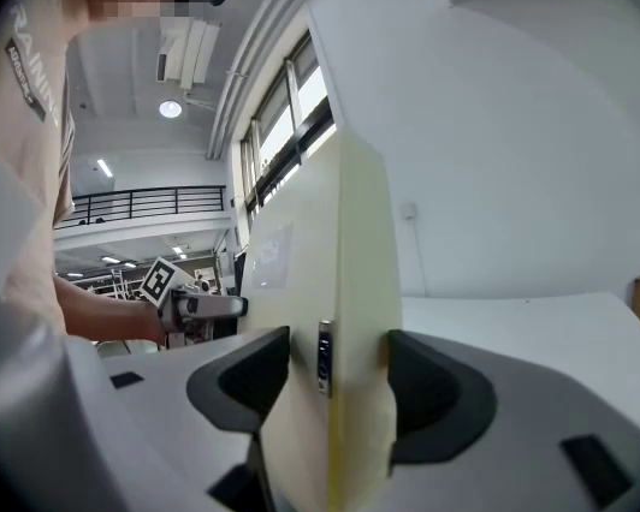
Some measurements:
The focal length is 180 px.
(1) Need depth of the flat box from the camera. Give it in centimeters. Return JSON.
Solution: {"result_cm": 10.2}
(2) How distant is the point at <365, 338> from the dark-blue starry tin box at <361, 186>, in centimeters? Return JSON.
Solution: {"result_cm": null}
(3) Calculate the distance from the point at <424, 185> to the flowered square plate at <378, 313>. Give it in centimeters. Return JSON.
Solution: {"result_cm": null}
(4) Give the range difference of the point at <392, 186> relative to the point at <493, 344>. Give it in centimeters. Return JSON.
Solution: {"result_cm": 61.3}
